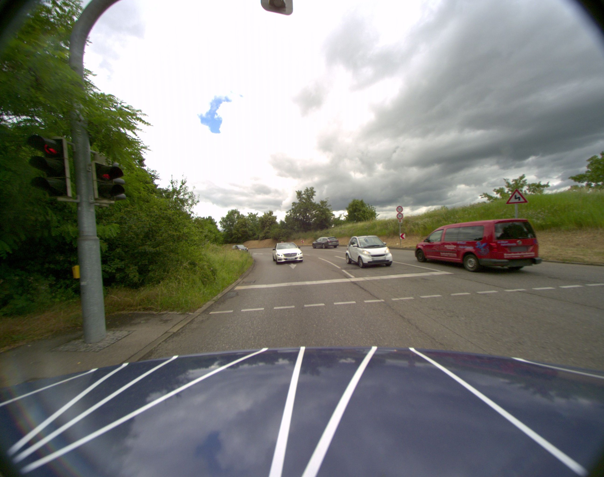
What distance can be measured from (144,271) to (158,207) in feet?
9.86

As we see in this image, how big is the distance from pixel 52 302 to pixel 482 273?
1211 cm

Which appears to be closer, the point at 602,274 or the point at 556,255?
the point at 556,255

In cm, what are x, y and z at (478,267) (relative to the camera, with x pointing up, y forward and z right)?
(-92, 723, 598)

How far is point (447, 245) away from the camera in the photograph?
28.5 feet

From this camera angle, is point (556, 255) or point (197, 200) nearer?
point (556, 255)

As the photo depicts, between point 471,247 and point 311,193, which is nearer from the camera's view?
point 471,247

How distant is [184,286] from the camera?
20.5 feet

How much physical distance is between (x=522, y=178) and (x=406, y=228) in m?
21.5

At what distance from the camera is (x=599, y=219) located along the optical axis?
10560 millimetres

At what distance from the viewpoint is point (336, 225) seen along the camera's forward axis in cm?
4485

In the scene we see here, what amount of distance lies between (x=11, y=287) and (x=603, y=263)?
53.6 ft

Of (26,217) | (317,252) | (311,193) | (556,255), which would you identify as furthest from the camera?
(311,193)

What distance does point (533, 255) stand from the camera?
5841 mm

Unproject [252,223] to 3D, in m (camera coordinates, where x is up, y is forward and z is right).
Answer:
(5.10, 61.04, -14.54)

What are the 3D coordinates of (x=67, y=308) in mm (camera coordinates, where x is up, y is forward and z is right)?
(-1439, 4536, -5048)

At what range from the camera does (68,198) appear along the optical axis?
3.12 metres

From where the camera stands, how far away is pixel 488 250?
6.83 metres

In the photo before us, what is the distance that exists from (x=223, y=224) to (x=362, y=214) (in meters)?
37.6

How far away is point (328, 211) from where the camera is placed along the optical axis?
149 ft

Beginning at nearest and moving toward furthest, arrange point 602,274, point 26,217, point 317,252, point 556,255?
point 26,217 < point 556,255 < point 602,274 < point 317,252

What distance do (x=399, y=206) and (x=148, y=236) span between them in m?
18.7

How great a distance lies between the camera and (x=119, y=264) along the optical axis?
5.42 metres
